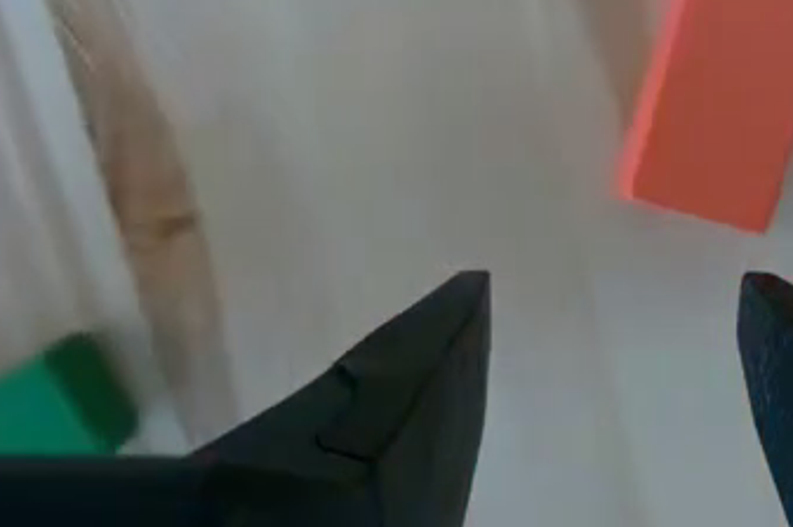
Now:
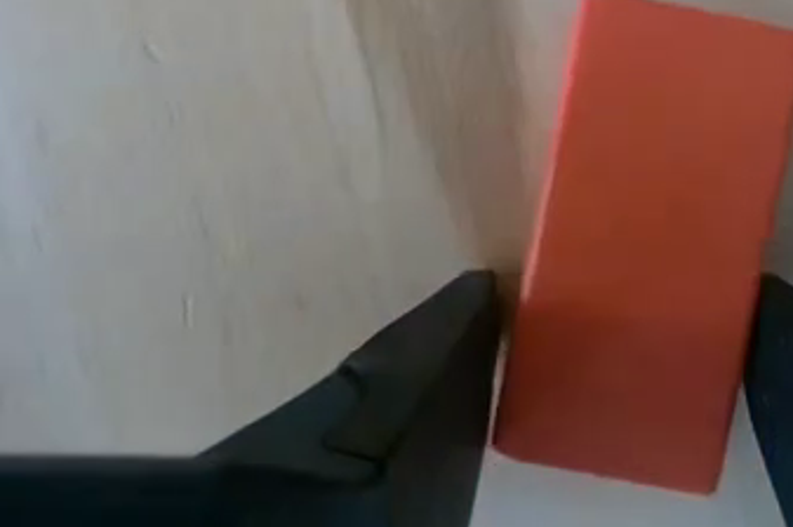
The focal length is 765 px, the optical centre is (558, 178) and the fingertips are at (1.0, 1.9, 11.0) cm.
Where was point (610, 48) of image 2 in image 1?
out of view
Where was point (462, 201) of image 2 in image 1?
[600, 49]
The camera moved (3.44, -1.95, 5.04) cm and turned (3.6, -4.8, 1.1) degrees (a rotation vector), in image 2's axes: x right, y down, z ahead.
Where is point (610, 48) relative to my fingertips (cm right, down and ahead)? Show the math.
In image 1: out of view, so can't triangulate
Depth ~ 9.1 cm
Right of the camera = (x - centre x) * depth / focal length = (610 - 558) * 9.1 / 765 = 0.6 cm
Down from the camera = (y - centre y) * depth / focal length = (48 - 178) * 9.1 / 765 = -1.5 cm
From the fingertips = (right, down, depth) - fingertips = (0.6, -1.5, 9.1) - (1.0, 1.9, 11.0) = (-0.4, -3.4, -1.9) cm
Between the fingers? no
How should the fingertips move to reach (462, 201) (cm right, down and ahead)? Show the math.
In image 1: (600, 49)
Lens distortion: small
Corrected for the turn = (600, 49) rotated by (-3.6, 4.8, -1.1) degrees = (662, 96)
Shift in x = 662 - 462 = 200 px
Pixels from centre = 662 - 558 = 104 px
Depth = (focal length * move right - pixels from centre * move ahead) / shift = (765 * 3.44 - 104 * 5.04) / 200 = (2631.6 - 524.16) / 200 = 2107.44 / 200 = 10.5 cm
Right of the camera = (x - centre x) * depth / focal length = (462 - 558) * 10.5 / 765 = -1.3 cm
Down from the camera = (y - centre y) * depth / focal length = (201 - 178) * 10.5 / 765 = 0.3 cm
From the fingertips = (right, down, depth) - fingertips = (-1.3, 0.3, 10.5) - (1.0, 1.9, 11.0) = (-2.3, -1.6, -0.5) cm
Between the fingers? maybe
